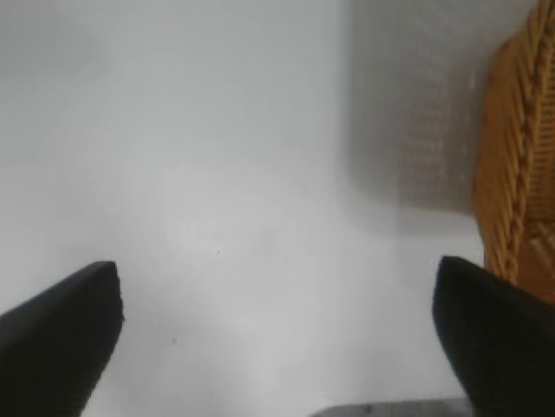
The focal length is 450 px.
A string stretched from the point at (120, 255) to the point at (264, 40) would measure 17.3 centimeters.
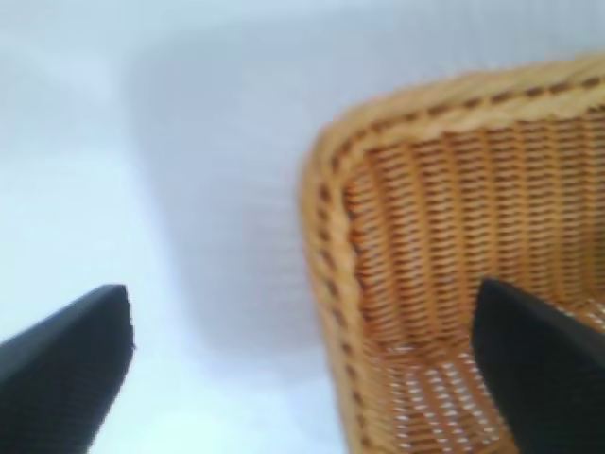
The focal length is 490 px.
A string stretched from the point at (394, 404) to the point at (121, 17) would measure 23.5 centimeters.
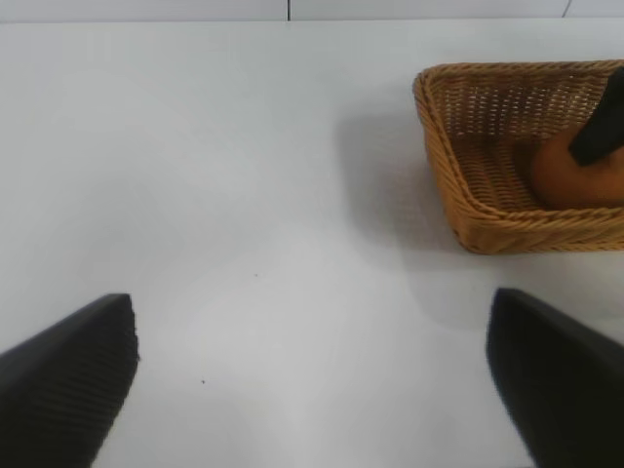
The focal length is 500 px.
A string stretched from the point at (480, 386) to the point at (156, 33) would measure 55.2 centimeters.
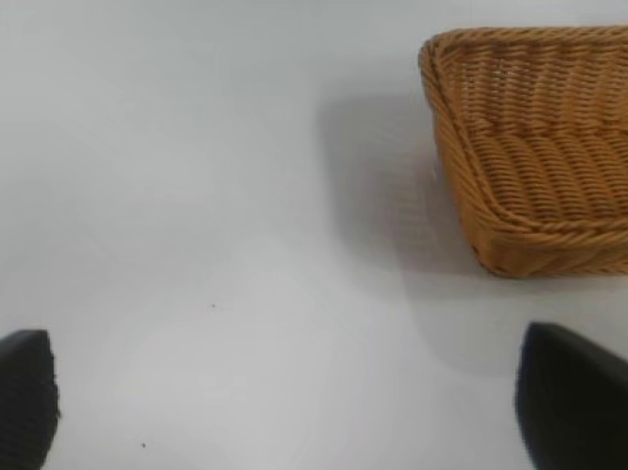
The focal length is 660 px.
A string stretched from the point at (186, 220) to the point at (349, 406) would measure 17.6 centimeters.
